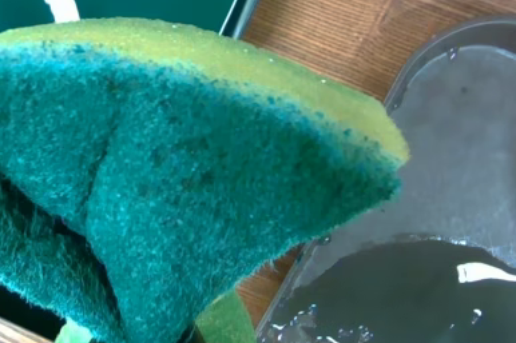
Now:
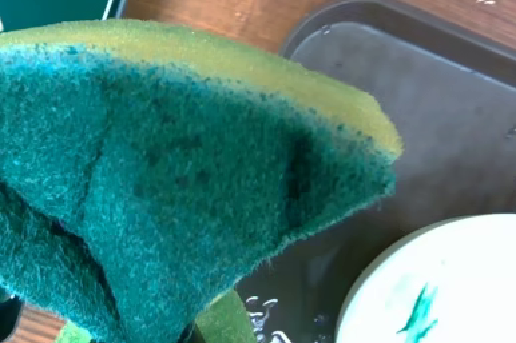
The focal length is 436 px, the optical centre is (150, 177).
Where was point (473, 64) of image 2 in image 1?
out of view
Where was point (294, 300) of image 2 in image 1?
[392, 338]
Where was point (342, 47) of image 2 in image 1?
[471, 71]
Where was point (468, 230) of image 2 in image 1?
out of view
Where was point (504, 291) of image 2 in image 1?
out of view
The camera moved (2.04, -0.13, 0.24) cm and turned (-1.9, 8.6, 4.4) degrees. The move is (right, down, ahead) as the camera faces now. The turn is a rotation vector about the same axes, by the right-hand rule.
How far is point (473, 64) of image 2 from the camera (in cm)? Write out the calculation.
In image 1: out of view, so can't triangulate
Depth ≈ 25.7 cm
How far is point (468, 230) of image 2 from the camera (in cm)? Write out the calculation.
In image 1: out of view, so can't triangulate
Depth ≈ 28.1 cm
